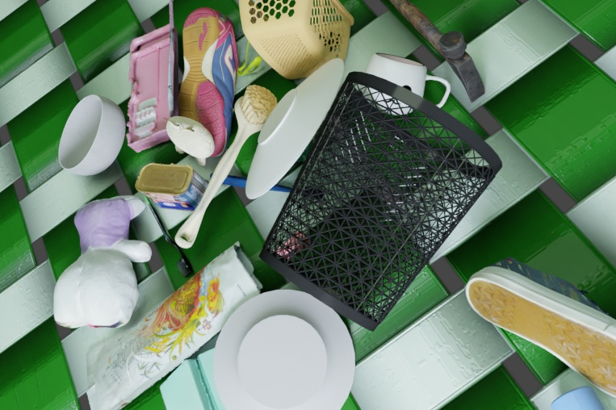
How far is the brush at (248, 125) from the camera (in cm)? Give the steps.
Edge pixels: (266, 87), (175, 241)
True size across the view ≈ 26.0 cm
Apparent size = sqrt((266 - 175)^2 + (241 - 87)^2) = 179 px
Focal length ≈ 740 px
Depth = focal length * true size / apparent size = 740 * 26.0 / 179 = 107.5 cm
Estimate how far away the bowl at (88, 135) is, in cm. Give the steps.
Edge pixels: (91, 94), (91, 176)
True size across the view ≈ 13.3 cm
Apparent size = 176 - 94 = 82 px
Depth = focal length * true size / apparent size = 740 * 13.3 / 82 = 120.0 cm
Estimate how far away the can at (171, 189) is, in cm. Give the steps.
Edge pixels: (135, 181), (206, 188)
True size across the view ≈ 10.6 cm
Apparent size = sqrt((206 - 135)^2 + (188 - 181)^2) = 71 px
Depth = focal length * true size / apparent size = 740 * 10.6 / 71 = 110.5 cm
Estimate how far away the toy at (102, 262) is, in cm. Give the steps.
Edge pixels: (124, 195), (87, 326)
True size across the view ≈ 19.8 cm
Apparent size = sqrt((124 - 87)^2 + (326 - 195)^2) = 136 px
Depth = focal length * true size / apparent size = 740 * 19.8 / 136 = 107.7 cm
